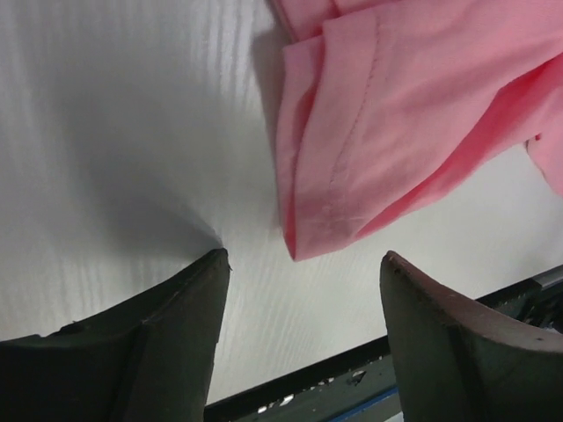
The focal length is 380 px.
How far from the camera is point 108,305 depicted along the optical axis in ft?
0.458

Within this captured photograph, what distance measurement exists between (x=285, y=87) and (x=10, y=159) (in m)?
0.078

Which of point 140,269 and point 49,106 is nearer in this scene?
point 49,106

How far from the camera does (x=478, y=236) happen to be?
0.839ft

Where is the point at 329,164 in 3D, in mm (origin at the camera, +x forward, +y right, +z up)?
(141, 18, 17)

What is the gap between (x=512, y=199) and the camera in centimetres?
25.1

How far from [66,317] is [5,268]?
2.9 centimetres

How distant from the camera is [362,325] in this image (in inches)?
9.71

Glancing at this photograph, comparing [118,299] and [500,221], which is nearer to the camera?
[118,299]

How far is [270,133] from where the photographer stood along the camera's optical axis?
0.131 meters

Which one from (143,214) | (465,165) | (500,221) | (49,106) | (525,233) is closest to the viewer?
(49,106)

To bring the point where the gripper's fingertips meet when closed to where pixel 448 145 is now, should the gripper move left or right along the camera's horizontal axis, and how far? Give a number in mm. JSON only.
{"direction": "right", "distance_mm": 60}

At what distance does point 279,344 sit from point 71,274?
12.0cm

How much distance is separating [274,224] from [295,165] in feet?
0.093

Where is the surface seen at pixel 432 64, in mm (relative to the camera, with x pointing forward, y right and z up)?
(129, 53, 51)

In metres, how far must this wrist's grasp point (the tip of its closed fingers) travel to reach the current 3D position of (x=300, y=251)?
0.013

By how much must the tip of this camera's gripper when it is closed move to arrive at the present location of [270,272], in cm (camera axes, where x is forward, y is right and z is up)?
(2.3, -1.2, -0.8)

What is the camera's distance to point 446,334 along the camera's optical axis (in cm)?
7.7

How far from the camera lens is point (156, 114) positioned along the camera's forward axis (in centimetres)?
10.9

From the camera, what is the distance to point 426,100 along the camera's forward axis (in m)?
0.136

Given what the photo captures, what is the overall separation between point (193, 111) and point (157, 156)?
0.69 inches

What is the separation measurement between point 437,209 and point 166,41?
16.8cm

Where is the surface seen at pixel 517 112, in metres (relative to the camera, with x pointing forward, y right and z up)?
(0.171, 0.111, 0.046)

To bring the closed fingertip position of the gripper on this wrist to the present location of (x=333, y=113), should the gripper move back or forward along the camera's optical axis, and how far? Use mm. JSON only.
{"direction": "back", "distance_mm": 21}

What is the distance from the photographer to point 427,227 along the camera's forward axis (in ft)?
0.705

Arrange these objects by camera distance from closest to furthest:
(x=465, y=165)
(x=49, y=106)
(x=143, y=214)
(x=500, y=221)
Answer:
(x=49, y=106) → (x=143, y=214) → (x=465, y=165) → (x=500, y=221)
